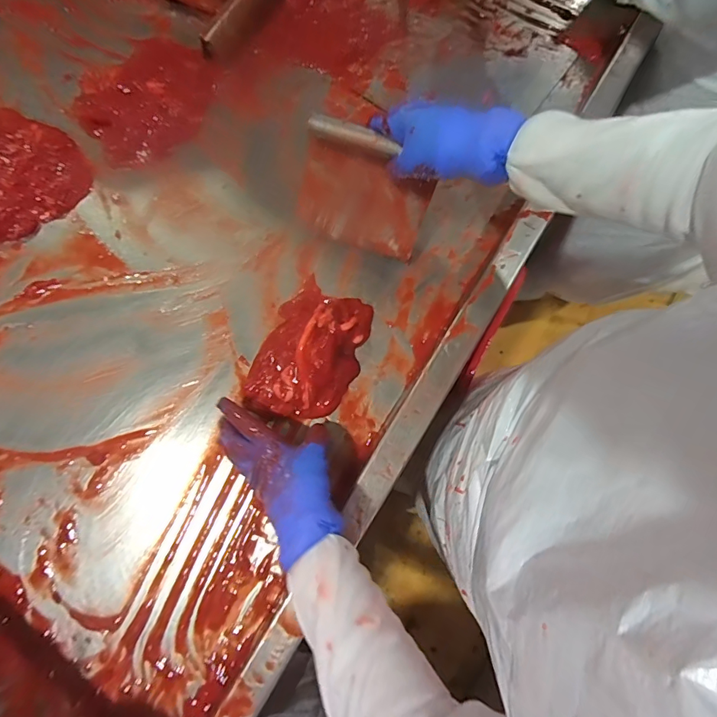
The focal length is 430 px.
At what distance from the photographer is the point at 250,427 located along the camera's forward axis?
1.548ft

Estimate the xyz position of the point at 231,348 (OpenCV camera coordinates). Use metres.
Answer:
(-0.163, -0.012, 0.556)

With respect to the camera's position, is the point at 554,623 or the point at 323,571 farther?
the point at 323,571

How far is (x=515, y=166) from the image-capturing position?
1.237ft

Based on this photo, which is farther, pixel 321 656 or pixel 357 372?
pixel 357 372

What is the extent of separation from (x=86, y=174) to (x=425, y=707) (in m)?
0.73

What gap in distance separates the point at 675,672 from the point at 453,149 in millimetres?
391

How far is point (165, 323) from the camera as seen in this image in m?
0.56

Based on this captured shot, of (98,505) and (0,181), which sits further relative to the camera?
(0,181)

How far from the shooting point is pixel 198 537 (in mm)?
506

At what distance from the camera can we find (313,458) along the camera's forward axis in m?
0.44

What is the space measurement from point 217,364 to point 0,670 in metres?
0.38

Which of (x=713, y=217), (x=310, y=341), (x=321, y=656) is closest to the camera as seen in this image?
(x=713, y=217)

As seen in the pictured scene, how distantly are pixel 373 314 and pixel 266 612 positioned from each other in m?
0.38

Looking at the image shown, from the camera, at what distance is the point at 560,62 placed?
647 millimetres

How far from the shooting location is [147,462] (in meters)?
0.53

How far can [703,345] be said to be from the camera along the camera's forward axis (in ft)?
0.57

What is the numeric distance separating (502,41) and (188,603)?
879 mm

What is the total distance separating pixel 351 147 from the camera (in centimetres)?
45.8

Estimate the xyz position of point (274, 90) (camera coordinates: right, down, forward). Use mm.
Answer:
(-125, -399, 645)

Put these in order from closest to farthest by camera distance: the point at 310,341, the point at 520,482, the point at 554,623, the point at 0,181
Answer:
the point at 554,623
the point at 520,482
the point at 310,341
the point at 0,181

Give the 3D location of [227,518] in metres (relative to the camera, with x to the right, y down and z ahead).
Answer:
(-0.155, 0.190, 0.516)

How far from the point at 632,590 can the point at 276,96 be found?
0.72 m
